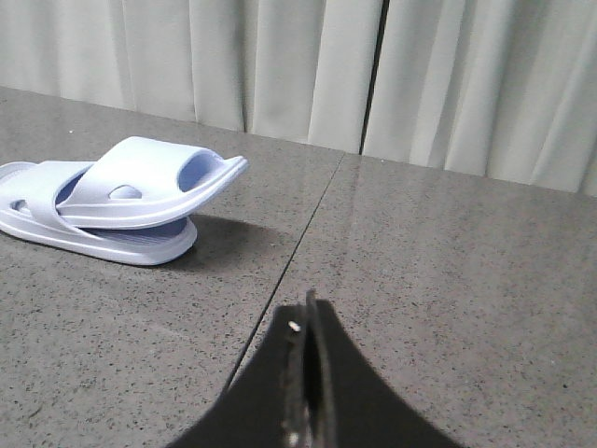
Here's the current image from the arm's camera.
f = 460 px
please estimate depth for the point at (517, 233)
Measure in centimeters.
55.5 centimeters

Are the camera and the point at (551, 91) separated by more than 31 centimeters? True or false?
true

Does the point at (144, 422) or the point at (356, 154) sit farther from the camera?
the point at (356, 154)

